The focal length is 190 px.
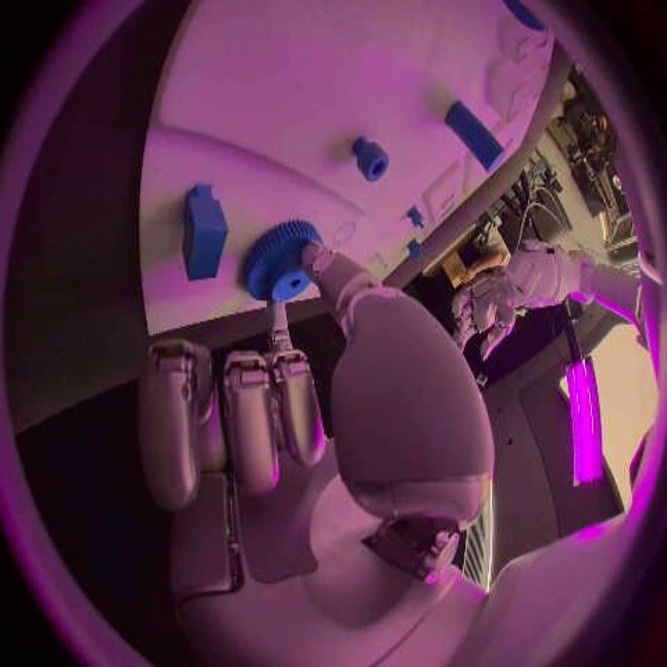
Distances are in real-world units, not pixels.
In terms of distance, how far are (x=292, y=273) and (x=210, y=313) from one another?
0.070m

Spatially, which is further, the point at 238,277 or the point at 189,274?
the point at 238,277

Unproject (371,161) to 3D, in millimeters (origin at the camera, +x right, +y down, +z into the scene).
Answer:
(19, -59, 67)

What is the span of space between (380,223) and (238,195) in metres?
0.143

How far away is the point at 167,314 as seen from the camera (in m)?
0.095

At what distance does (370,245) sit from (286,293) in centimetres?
12.1

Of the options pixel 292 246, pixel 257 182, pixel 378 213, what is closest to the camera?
pixel 257 182

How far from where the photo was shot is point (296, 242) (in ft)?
0.364

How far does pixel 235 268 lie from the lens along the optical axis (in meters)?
0.110

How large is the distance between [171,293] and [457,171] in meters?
0.272

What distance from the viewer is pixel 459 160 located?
138 mm

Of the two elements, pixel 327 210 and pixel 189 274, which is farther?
pixel 327 210

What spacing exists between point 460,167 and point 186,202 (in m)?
0.246

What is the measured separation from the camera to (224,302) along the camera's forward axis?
12.8 cm

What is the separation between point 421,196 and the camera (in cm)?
17.2

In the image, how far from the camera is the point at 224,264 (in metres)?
0.101

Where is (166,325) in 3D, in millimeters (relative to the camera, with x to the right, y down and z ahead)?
(-111, -4, 101)

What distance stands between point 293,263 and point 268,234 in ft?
0.071

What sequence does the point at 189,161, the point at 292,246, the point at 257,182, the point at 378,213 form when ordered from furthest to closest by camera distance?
the point at 378,213
the point at 292,246
the point at 257,182
the point at 189,161

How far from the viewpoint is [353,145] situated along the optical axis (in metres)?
0.070

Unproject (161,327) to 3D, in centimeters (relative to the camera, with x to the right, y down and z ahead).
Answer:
(-11.3, -0.3, 9.9)

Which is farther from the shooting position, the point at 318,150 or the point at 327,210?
the point at 327,210

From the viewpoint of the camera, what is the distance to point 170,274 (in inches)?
3.03
